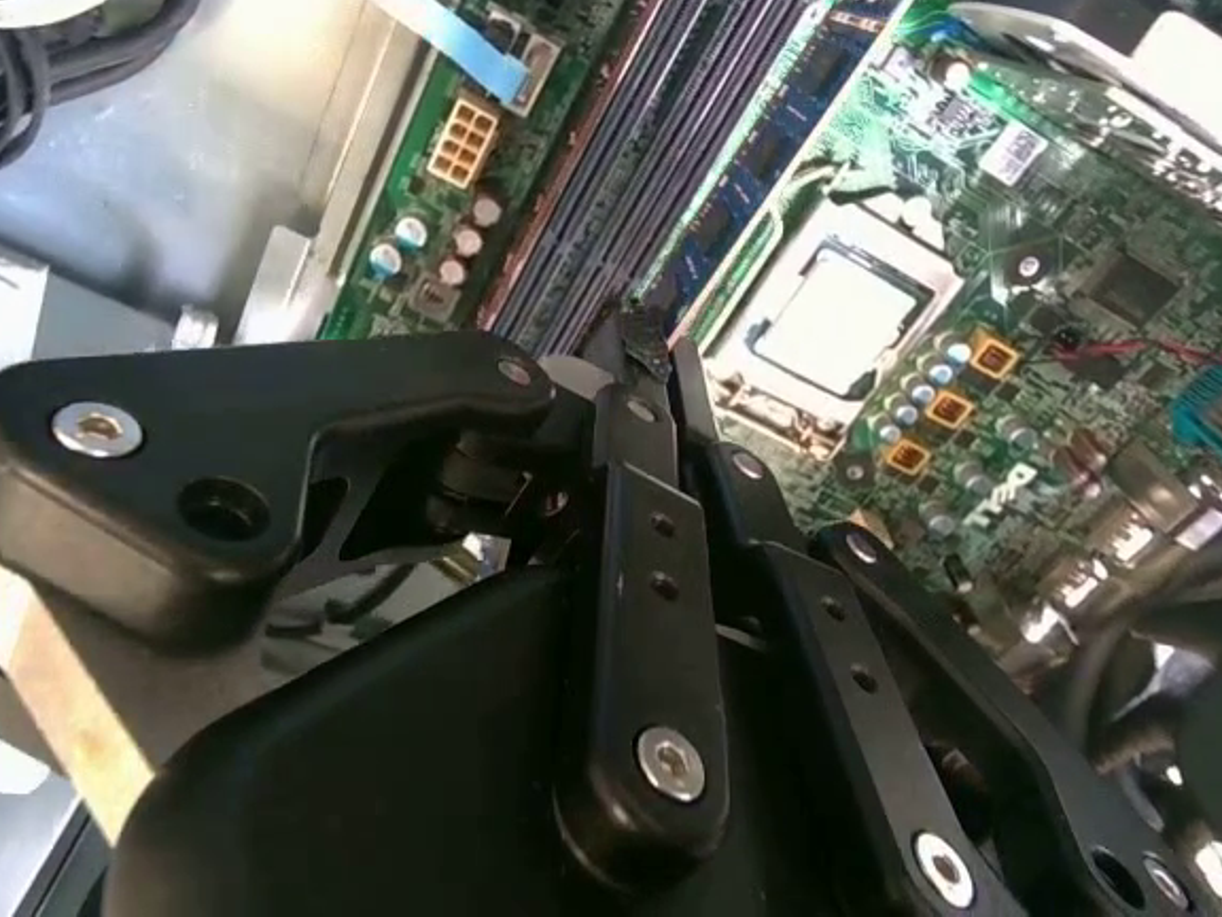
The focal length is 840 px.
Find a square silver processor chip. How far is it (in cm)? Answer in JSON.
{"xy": [851, 291], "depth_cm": 21.8}
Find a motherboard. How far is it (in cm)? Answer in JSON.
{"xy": [964, 243], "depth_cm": 21.6}
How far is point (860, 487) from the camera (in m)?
0.255
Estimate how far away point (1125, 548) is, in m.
0.262
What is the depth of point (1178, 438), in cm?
24.3
